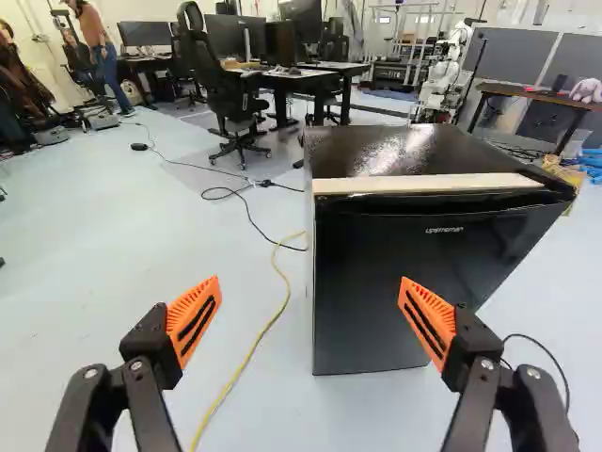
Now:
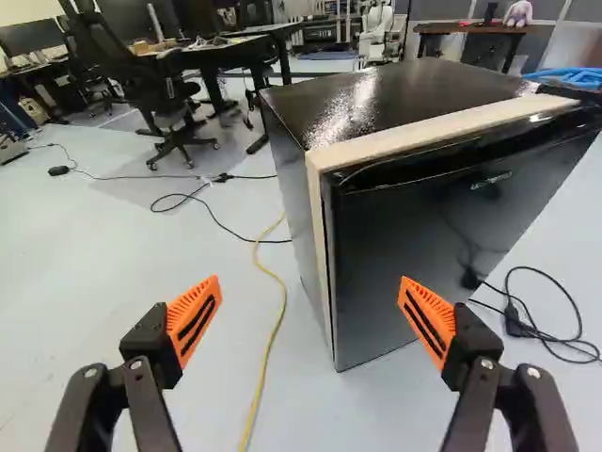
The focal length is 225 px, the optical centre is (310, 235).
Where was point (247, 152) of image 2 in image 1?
[294, 165]
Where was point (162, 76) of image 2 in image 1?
[241, 92]
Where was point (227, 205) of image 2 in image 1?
[262, 207]
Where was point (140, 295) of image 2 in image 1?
[173, 262]
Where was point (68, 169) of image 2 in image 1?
[146, 148]
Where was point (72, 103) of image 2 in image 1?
[164, 93]
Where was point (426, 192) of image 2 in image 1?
[392, 226]
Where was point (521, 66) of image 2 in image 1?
[582, 140]
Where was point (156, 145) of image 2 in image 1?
[221, 144]
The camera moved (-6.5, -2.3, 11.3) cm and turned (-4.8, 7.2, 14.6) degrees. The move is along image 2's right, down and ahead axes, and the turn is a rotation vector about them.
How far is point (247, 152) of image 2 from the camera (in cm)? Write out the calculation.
In image 1: (294, 165)
Lens distortion: small
Without the rotation = (294, 165) rotated by (4.8, -7.2, -14.6) degrees = (244, 152)
Disparity in x = 244 - 247 = -3 px, too small to triangulate
Estimated depth ≈ 197.6 cm
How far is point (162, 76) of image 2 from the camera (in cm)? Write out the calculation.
In image 1: (241, 92)
Lens distortion: small
Without the rotation = (241, 92) rotated by (4.8, -7.2, -14.6) degrees = (162, 83)
Disparity in y = 83 - 76 = 7 px, too small to triangulate
Estimated depth ≈ 136.8 cm
